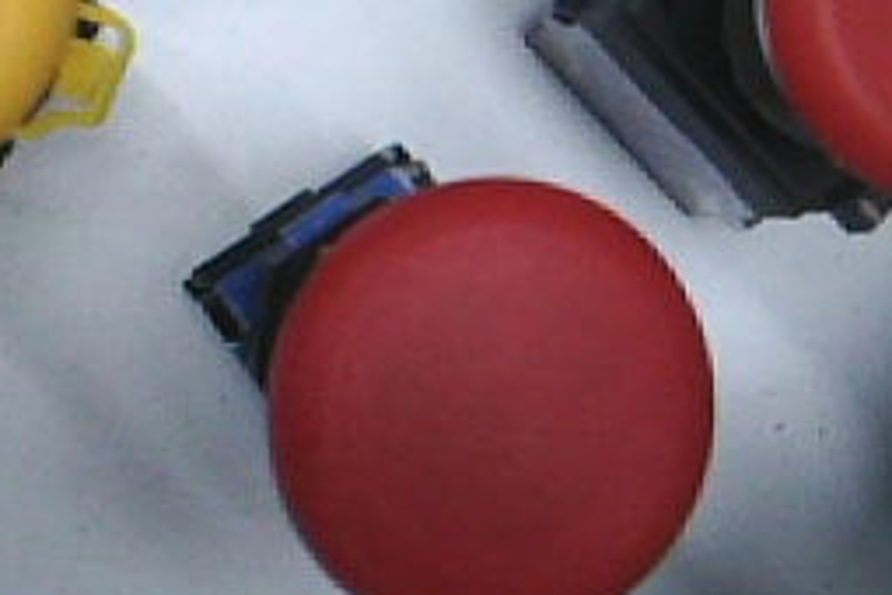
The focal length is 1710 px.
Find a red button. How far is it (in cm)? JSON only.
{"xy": [494, 400], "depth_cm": 14.2}
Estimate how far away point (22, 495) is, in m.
0.204
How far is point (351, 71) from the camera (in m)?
0.219
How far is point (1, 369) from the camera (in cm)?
20.5
